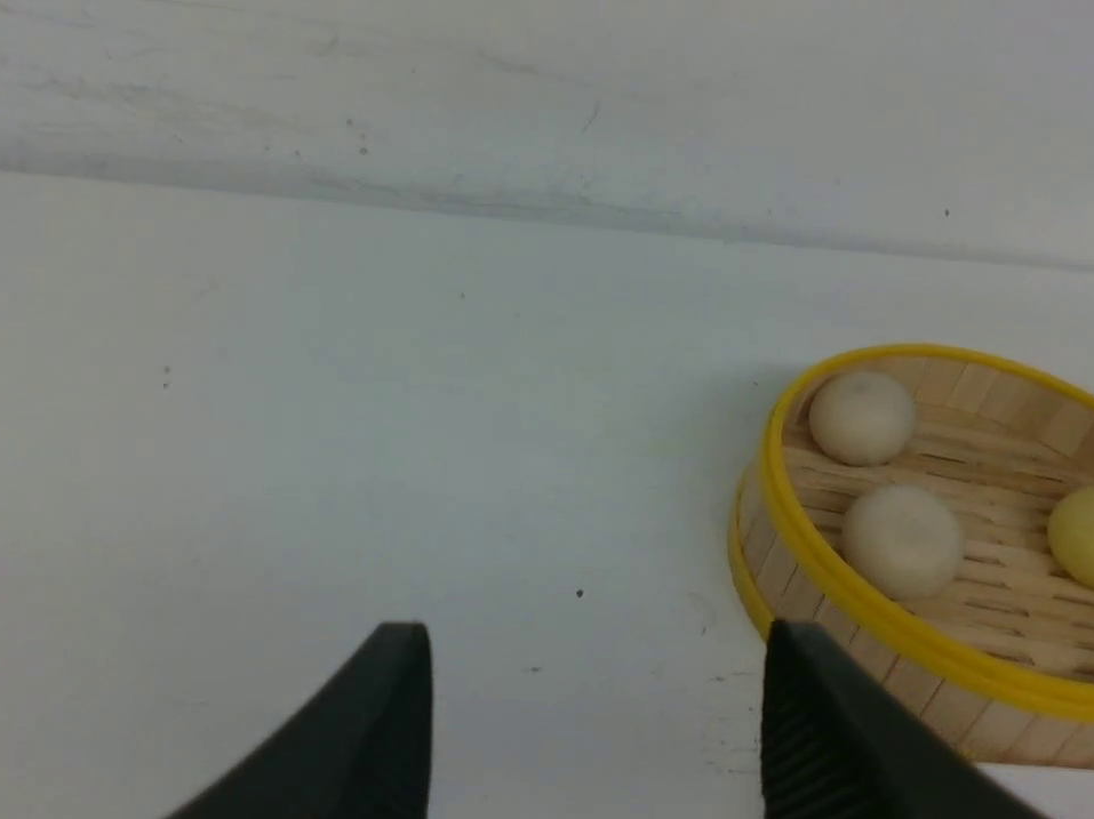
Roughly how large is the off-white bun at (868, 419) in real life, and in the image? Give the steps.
Real size ~ 5.3 cm
Endpoints: (808, 419), (916, 419)
Apparent size = 916 - 808 = 108 px
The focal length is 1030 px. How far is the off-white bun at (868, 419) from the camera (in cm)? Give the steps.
Depth = focal length * real size / apparent size = 1030 * 5.3 / 108 = 50.5 cm
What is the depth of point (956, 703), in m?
0.418
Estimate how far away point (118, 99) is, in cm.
67.5
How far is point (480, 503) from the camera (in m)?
0.512
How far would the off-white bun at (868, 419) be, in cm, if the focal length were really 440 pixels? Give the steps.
Depth = focal length * real size / apparent size = 440 * 5.3 / 108 = 21.6 cm
